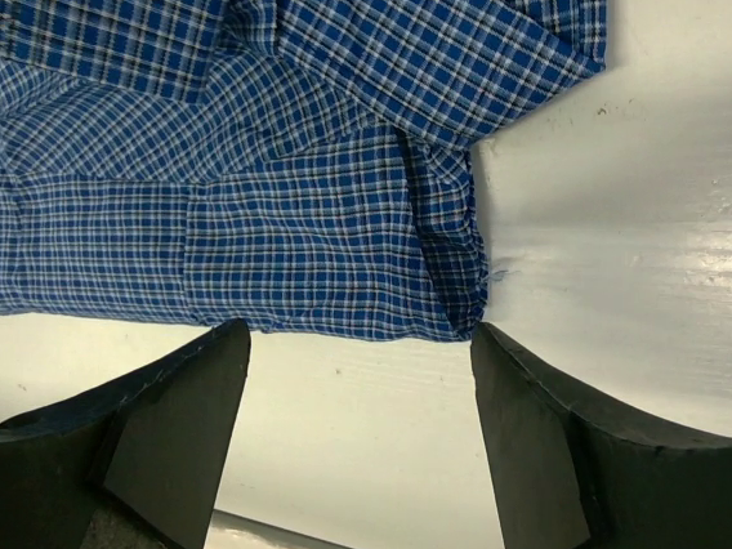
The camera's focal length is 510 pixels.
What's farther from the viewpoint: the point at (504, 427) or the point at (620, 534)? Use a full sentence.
Comparing the point at (504, 427) with the point at (620, 534), the object at greater depth is the point at (504, 427).

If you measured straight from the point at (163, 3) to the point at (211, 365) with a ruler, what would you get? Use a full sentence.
In the real scene, the point at (163, 3) and the point at (211, 365) are separated by 10.3 centimetres, point to point.

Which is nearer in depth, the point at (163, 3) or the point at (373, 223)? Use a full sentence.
When the point at (163, 3) and the point at (373, 223) are compared by distance to the camera, the closer is the point at (163, 3).

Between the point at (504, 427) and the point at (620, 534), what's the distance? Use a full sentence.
From the point at (504, 427) to the point at (620, 534) it is 4.8 centimetres.

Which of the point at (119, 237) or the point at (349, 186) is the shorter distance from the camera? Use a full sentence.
In the depth comparison of the point at (119, 237) and the point at (349, 186), the closer one is the point at (349, 186).

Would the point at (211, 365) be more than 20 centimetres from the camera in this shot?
Nope.

